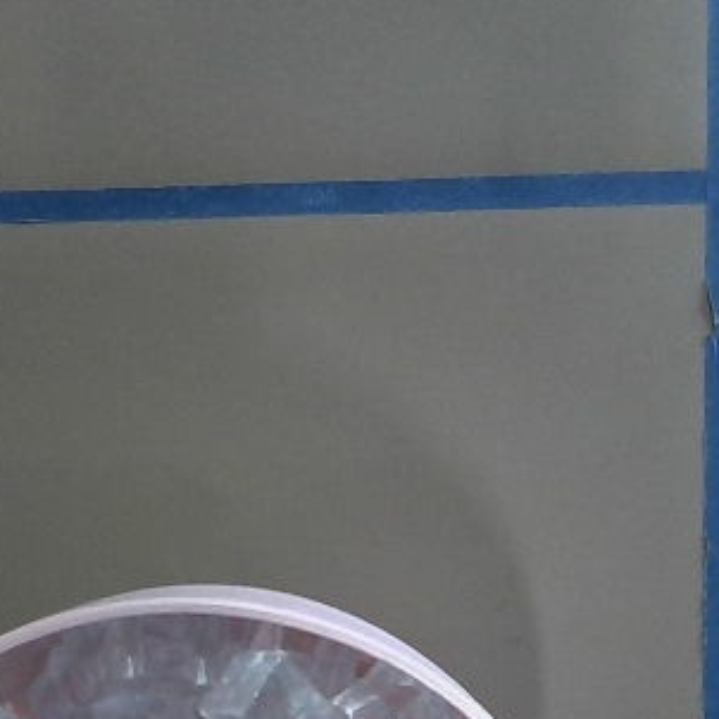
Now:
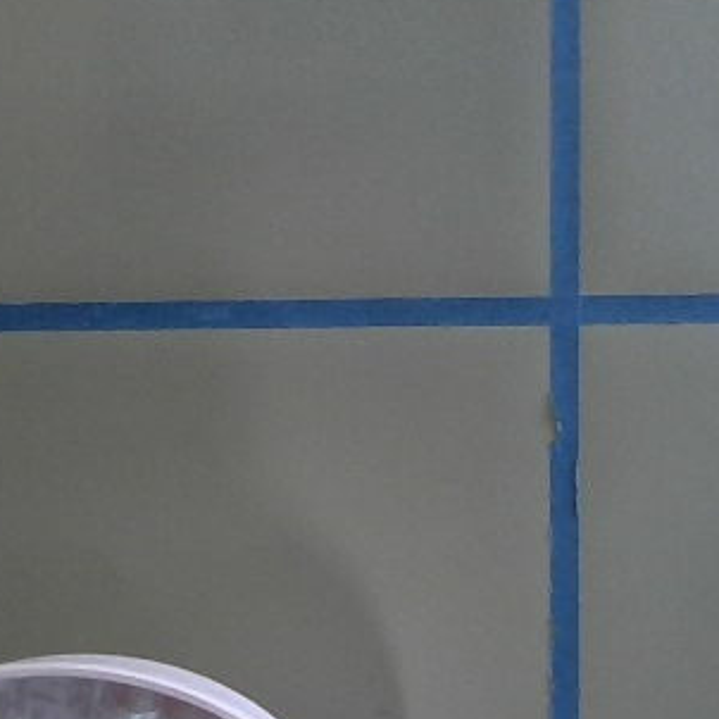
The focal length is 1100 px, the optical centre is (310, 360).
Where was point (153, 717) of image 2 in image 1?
[281, 656]
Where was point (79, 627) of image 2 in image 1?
[173, 553]
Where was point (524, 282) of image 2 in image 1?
[677, 153]
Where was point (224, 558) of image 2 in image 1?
[335, 474]
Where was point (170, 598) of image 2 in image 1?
[274, 520]
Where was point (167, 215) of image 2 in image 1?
[262, 83]
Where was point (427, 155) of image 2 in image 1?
[564, 6]
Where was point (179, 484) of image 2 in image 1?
[282, 392]
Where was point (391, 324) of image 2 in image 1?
[523, 206]
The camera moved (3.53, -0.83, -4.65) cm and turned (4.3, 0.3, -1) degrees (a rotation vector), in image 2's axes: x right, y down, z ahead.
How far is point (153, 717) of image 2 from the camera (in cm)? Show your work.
Match in image 1: (281, 656)
Lens distortion: small
With the camera's turn undone = (281, 656) rotated by (-4.3, -0.3, 1) degrees = (268, 746)
Disparity in x = 268 - 153 = 115 px
Pixels from centre = 268 - 310 = -42 px
Depth = (focal length * move right - pixels from centre * move ahead) / disparity = (1100 * 3.53 - (-42) * (-4.65)) / 115 = (3883 - 195.3) / 115 = 3687.7 / 115 = 32.1 cm
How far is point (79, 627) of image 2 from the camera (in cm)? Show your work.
Match in image 1: (173, 553)
Lens distortion: small
With the camera's turn undone = (173, 553) rotated by (-4.3, -0.3, 1) degrees = (161, 637)
Disparity in x = 161 - 79 = 82 px
Pixels from centre = 161 - 310 = -149 px
Depth = (focal length * move right - pixels from centre * move ahead) / disparity = (1100 * 3.53 - (-149) * (-4.65)) / 82 = (3883 - 692.85) / 82 = 3190.15 / 82 = 38.9 cm
